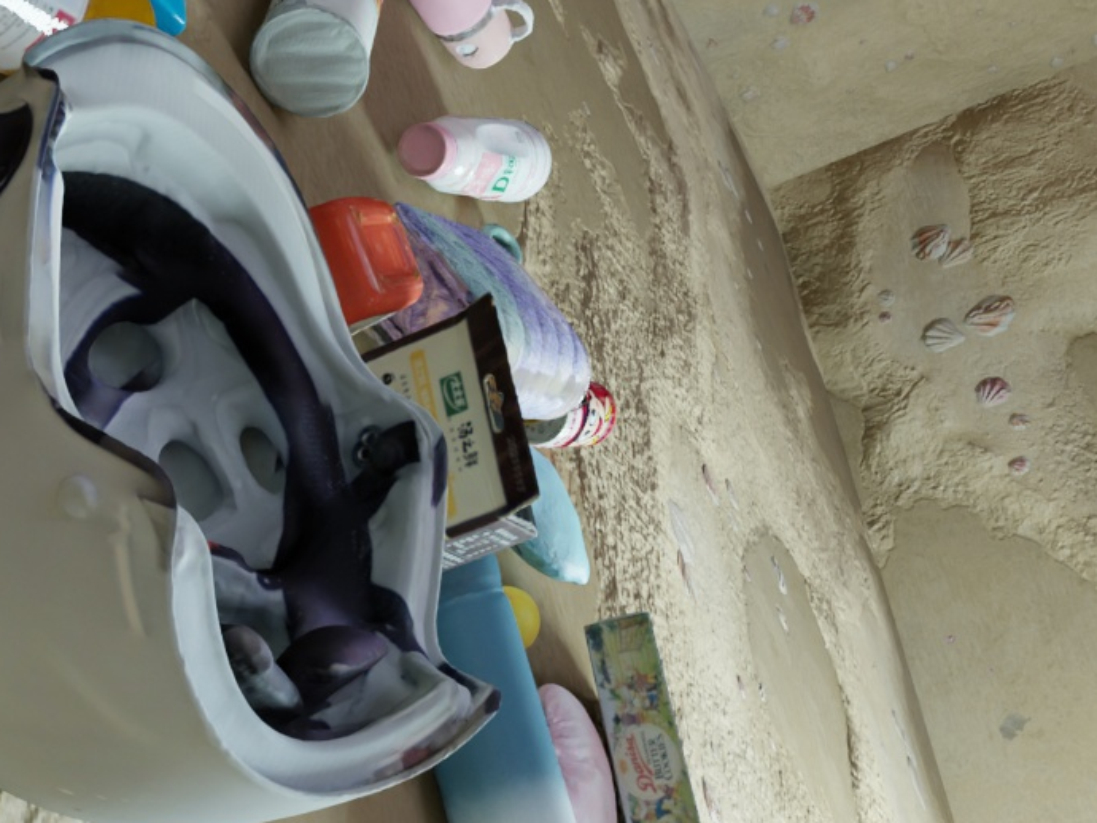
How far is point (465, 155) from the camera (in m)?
1.088
